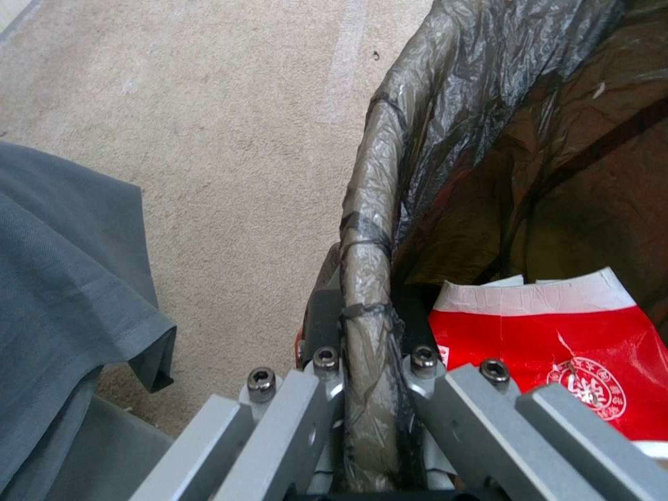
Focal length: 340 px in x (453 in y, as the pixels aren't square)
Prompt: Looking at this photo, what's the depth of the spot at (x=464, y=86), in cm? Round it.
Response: 15

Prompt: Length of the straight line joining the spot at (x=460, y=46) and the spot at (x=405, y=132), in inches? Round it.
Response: 2

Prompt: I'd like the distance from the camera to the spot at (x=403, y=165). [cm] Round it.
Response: 13

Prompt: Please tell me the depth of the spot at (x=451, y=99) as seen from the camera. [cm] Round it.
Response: 15

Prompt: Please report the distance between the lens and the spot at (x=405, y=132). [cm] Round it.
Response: 13

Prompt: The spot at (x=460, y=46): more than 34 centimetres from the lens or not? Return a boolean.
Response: false

